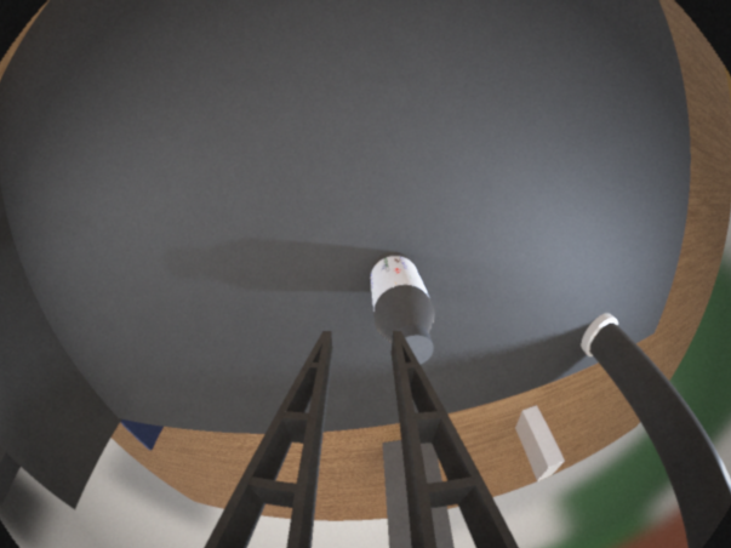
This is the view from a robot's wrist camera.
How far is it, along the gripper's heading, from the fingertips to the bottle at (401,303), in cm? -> 7.1 cm
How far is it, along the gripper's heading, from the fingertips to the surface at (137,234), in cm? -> 17.0 cm
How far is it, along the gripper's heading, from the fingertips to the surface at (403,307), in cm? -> 6.8 cm
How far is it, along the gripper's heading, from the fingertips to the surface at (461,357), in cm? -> 18.0 cm
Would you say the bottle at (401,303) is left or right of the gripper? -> right
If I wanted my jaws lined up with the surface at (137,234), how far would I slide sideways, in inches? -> 12.3 in left
